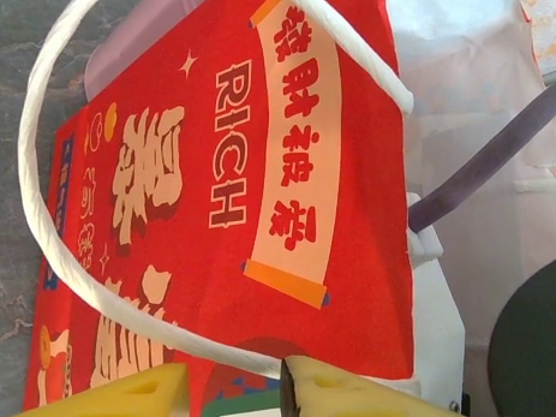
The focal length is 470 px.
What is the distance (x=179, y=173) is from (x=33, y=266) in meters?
0.171

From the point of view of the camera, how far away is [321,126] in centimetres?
14.2

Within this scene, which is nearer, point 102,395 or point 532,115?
point 102,395

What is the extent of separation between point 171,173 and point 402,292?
117mm

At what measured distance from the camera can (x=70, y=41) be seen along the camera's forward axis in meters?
0.352

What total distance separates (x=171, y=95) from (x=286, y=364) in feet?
0.508

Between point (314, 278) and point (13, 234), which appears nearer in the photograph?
point (314, 278)

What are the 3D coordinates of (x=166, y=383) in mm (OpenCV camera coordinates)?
(-19, 29, 78)

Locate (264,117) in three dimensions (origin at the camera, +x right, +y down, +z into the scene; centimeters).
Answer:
(-0.5, -3.1, 16.1)

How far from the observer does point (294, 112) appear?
0.496 ft

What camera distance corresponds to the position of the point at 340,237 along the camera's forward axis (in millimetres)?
131

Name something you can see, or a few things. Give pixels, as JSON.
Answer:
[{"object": "white rope handle", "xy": [36, 212]}]

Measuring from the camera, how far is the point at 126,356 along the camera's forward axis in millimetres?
199

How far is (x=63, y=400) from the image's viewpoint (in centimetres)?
7.0

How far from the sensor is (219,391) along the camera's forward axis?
0.135 meters

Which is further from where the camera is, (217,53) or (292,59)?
(217,53)

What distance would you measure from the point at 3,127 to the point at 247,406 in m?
0.273

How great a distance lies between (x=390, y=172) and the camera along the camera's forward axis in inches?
4.88
